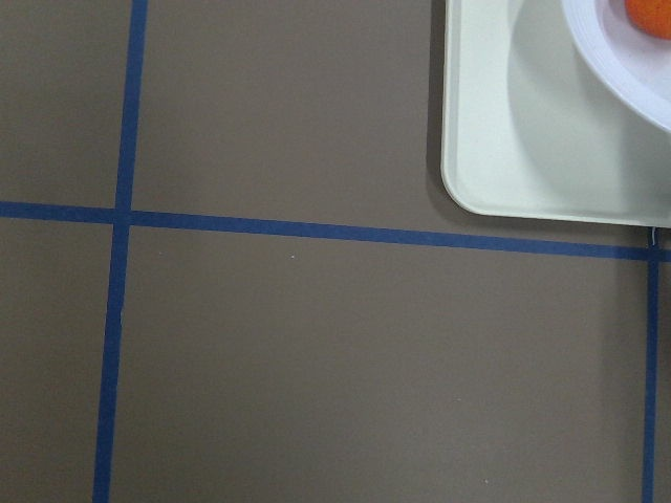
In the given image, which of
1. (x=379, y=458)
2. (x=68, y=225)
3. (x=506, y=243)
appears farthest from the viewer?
(x=506, y=243)

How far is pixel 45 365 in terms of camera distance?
306 mm

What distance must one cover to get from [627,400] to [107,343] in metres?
0.380

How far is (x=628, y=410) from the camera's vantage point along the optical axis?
14.71 inches

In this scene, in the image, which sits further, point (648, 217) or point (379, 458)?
point (648, 217)

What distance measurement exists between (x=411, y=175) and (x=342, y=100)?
74 millimetres

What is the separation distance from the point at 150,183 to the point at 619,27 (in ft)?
1.260

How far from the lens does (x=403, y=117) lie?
35.7 cm

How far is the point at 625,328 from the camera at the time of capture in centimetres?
37.8

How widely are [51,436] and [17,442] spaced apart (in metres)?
0.020

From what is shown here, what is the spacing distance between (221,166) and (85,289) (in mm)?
119

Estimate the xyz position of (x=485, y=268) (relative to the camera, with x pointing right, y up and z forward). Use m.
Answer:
(0.111, -0.011, 0.362)

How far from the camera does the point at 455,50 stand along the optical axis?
1.192 ft

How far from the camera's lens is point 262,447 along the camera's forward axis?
1.070 feet

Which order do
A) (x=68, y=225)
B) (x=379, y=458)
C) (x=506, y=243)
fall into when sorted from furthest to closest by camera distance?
1. (x=506, y=243)
2. (x=379, y=458)
3. (x=68, y=225)

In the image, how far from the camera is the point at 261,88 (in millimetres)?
341

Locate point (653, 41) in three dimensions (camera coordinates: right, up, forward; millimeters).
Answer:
(261, 175, 398)

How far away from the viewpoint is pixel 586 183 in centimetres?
37.8

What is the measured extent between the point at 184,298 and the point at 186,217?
2.12 inches

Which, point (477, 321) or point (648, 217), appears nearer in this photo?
point (477, 321)

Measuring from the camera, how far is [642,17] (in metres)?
0.388

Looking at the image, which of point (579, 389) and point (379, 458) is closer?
point (379, 458)

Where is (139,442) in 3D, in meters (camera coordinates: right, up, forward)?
(-0.126, -0.121, 0.313)
